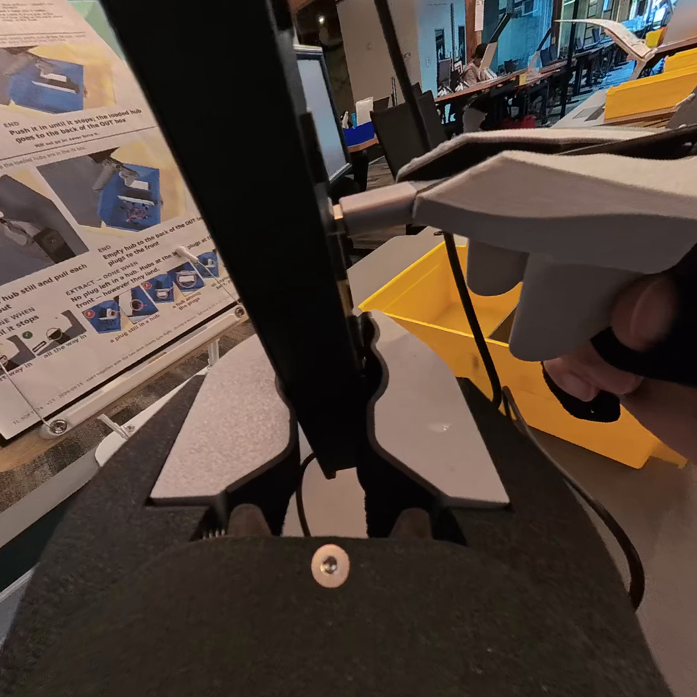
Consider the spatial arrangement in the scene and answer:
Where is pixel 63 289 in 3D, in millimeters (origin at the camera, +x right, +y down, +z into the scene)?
(-259, -54, 279)

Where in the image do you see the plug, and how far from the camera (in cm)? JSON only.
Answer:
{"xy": [374, 209], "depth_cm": 8.2}

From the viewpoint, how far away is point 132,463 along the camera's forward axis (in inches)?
2.63

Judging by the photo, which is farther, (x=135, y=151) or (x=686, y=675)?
(x=135, y=151)

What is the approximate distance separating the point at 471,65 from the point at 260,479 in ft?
16.237

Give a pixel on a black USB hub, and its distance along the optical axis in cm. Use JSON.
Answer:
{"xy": [220, 121], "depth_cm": 4.9}

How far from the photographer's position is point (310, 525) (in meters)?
0.297

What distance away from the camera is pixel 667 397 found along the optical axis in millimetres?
136

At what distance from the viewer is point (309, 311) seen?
0.236 feet

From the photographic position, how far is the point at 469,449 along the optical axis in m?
0.074

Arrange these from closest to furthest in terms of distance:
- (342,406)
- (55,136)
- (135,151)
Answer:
(342,406), (55,136), (135,151)

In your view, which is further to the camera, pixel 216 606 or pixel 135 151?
pixel 135 151

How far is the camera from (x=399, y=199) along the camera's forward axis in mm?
81

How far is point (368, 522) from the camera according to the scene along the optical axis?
0.914ft

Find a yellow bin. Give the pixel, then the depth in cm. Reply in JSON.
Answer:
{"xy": [440, 308], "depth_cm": 51.4}

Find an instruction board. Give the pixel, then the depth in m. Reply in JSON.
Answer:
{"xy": [53, 205], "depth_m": 0.277}

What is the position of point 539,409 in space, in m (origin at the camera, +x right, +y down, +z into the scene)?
(0.173, 0.055, 0.305)

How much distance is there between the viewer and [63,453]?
5.162ft

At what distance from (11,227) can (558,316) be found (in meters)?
0.395

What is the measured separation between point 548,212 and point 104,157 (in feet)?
1.314

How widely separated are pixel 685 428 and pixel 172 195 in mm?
433
